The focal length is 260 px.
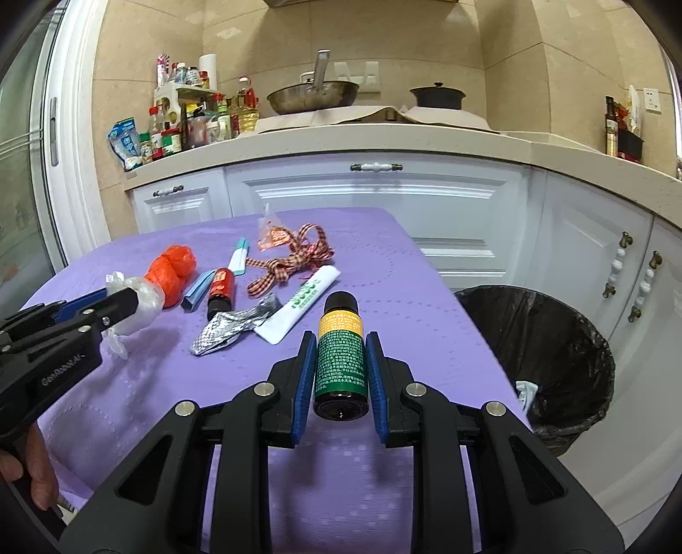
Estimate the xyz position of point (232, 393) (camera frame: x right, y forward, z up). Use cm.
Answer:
(-7.0, 14.5, -7.5)

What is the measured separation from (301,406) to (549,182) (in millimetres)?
680

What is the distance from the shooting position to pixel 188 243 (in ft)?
1.309

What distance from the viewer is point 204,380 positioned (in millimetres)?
153

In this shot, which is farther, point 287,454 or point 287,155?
point 287,155

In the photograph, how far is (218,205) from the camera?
0.641 meters

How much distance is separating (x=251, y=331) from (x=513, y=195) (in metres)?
0.674

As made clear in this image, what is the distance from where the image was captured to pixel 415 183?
578mm

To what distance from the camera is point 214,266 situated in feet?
1.013

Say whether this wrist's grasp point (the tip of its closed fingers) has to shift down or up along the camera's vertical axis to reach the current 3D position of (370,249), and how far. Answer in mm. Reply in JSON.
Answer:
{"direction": "up", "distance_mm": 68}

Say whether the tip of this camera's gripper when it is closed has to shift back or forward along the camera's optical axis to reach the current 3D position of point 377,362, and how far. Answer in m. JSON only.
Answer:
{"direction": "back", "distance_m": 0.034}

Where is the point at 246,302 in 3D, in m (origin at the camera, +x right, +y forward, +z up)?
(-0.090, 0.235, -0.026)

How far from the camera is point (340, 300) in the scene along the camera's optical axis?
0.467 ft

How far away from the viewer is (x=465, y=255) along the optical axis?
2.143ft

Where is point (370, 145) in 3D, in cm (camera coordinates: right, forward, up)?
(6.2, 53.0, 28.5)

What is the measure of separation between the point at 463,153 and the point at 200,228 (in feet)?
1.938

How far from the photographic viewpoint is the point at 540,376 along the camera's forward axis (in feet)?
1.046

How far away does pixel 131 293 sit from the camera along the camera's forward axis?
13.0 cm

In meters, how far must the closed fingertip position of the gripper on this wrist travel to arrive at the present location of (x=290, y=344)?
0.069

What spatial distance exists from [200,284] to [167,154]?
0.657 m

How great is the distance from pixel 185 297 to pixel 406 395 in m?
0.221

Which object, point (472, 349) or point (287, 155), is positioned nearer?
point (472, 349)

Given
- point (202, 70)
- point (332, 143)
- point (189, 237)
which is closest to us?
point (189, 237)

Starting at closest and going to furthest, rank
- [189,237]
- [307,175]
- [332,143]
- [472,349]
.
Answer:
[472,349] → [189,237] → [332,143] → [307,175]

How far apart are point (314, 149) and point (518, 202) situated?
53.5 centimetres

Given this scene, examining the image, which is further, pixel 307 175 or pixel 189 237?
pixel 307 175

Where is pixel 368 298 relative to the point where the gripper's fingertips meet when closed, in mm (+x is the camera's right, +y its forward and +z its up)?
(22, 98, 16)
